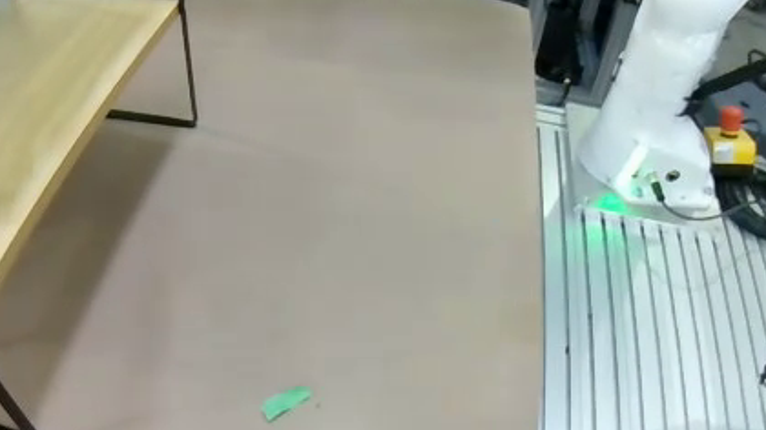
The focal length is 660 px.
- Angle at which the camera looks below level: 46°
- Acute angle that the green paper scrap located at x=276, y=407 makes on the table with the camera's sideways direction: 32°
